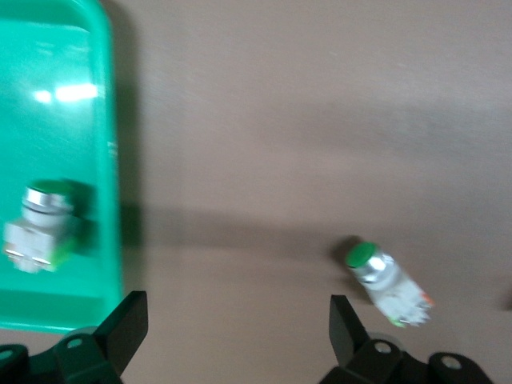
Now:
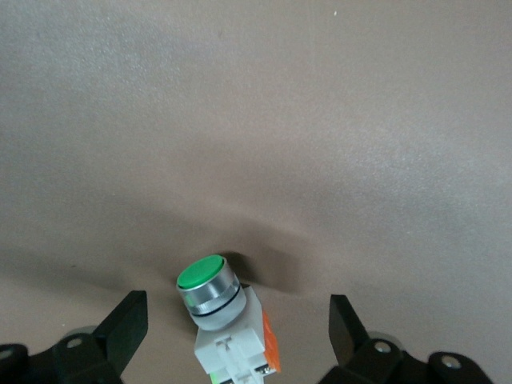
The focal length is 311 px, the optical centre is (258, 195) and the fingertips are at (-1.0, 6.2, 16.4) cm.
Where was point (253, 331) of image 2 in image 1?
[408, 282]
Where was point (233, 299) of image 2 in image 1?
[387, 267]
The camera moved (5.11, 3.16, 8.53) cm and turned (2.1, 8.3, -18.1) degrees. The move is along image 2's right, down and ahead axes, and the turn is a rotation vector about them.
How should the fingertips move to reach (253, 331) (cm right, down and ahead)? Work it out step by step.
Same point in image 1: (408, 282)
Lens distortion: small
Without the rotation = (408, 282) rotated by (-2.1, -8.3, 18.1) degrees = (324, 324)
Shift in x = 324 − 253 = 71 px
Pixels from centre = 324 − 258 = 66 px
Depth = (focal length × move right − pixels from centre × move ahead) ÷ shift = (311 × 5.11 − 66 × 8.53) ÷ 71 = (1589.21 − 562.98) ÷ 71 = 1026.23 ÷ 71 = 14.5 cm
Right of the camera = (x − centre x) × depth ÷ focal length = (253 − 258) × 14.5 ÷ 311 = -0.2 cm
Down from the camera = (y − centre y) × depth ÷ focal length = (331 − 195) × 14.5 ÷ 311 = 6.3 cm
Offset = (right, down, depth) − fingertips = (-0.2, 6.3, 14.5) − (-1.0, 6.2, 16.4) = (0.8, 0.1, -1.9) cm
Would closing now pinch that exact spot? yes
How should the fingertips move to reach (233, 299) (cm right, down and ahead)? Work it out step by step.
Same point in image 1: (387, 267)
Lens distortion: small
Without the rotation = (387, 267) rotated by (-2.1, -8.3, 18.1) degrees = (310, 304)
Shift in x = 310 − 233 = 77 px
Pixels from centre = 310 − 258 = 52 px
Depth = (focal length × move right − pixels from centre × move ahead) ÷ shift = (311 × 5.11 − 52 × 8.53) ÷ 77 = (1589.21 − 443.56) ÷ 77 = 1145.65 ÷ 77 = 14.9 cm
Right of the camera = (x − centre x) × depth ÷ focal length = (233 − 258) × 14.9 ÷ 311 = -1.2 cm
Down from the camera = (y − centre y) × depth ÷ focal length = (299 − 195) × 14.9 ÷ 311 = 5.0 cm
Offset = (right, down, depth) − fingertips = (-1.2, 5.0, 14.9) − (-1.0, 6.2, 16.4) = (-0.2, -1.2, -1.5) cm
Would closing now pinch that exact spot? maybe
